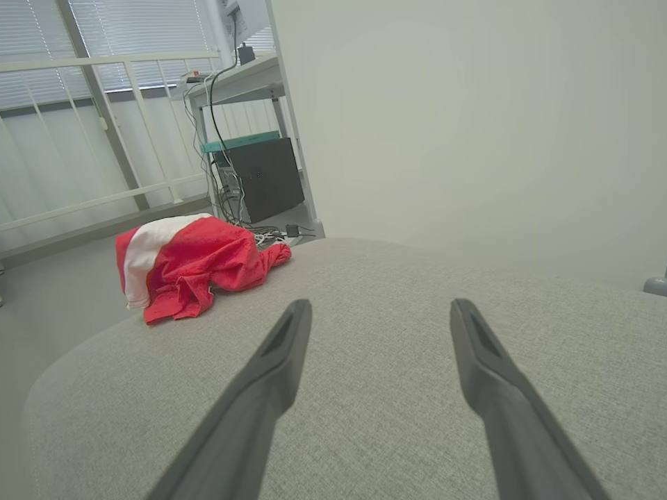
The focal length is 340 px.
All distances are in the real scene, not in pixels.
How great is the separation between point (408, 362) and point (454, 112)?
642 mm

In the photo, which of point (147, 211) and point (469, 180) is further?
point (147, 211)

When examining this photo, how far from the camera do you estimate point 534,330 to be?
27.2 centimetres

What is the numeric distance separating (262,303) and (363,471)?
0.262 metres

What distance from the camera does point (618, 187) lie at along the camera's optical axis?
547 millimetres

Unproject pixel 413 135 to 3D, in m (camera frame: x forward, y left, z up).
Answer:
(0.837, -0.194, 0.279)

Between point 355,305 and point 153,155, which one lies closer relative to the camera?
point 355,305

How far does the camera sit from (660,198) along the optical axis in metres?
0.506

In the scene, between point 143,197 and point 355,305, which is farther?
point 143,197

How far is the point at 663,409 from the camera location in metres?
0.177

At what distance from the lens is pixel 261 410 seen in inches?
2.81

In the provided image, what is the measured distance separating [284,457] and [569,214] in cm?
66.9

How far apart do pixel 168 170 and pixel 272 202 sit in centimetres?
86.6

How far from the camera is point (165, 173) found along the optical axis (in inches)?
98.26

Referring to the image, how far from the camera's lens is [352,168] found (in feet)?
3.414

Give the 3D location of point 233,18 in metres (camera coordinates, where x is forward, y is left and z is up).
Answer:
(1.455, 0.392, 0.912)

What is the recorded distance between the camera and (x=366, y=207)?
3.463 ft

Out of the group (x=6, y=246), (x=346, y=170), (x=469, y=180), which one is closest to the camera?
(x=469, y=180)

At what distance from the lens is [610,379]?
0.207m

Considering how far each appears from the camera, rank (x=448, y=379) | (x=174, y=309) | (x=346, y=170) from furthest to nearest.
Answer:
(x=346, y=170) → (x=174, y=309) → (x=448, y=379)

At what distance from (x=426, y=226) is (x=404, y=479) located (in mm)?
779

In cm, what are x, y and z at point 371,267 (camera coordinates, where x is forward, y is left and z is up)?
(47.3, -5.2, -2.3)

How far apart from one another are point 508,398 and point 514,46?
2.401 ft
